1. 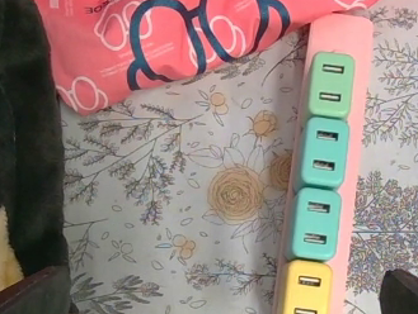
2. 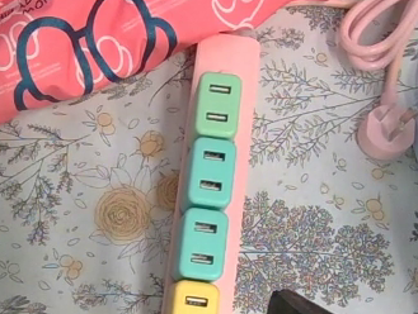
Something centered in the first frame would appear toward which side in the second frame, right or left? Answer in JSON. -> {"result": "left"}
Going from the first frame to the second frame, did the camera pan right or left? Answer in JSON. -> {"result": "right"}
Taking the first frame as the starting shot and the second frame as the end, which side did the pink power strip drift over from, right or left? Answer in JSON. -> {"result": "right"}
